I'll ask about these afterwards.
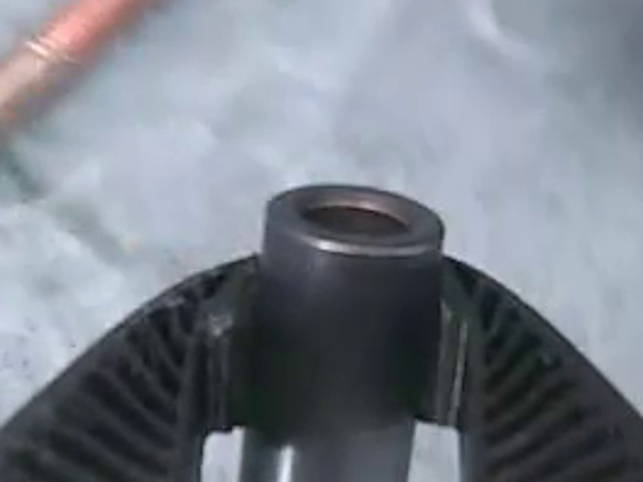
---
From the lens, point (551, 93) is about 0.17 meters away.
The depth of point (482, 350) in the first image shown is 0.10 meters.
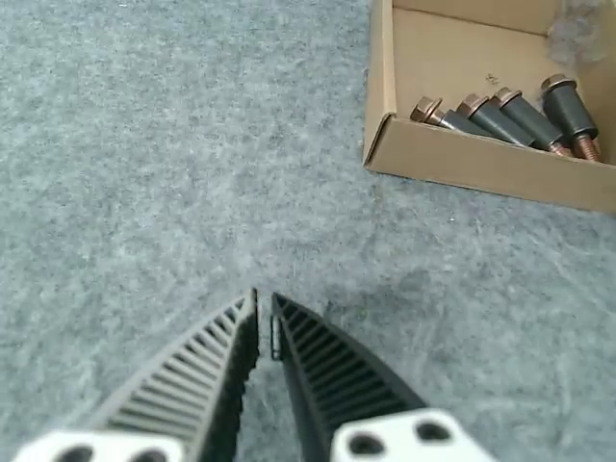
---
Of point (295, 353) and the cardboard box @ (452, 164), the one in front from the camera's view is point (295, 353).
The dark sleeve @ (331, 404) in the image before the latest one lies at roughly 0.11 meters from the camera.
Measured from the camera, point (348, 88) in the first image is 0.17 meters away.
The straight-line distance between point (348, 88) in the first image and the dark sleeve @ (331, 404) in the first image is 0.08 meters.
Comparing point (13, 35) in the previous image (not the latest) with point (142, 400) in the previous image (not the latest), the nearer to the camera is point (142, 400) in the previous image (not the latest).
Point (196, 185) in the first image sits 0.18 meters from the camera.
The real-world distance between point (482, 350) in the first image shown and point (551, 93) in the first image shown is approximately 0.08 meters.
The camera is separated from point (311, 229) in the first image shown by 0.10 meters.
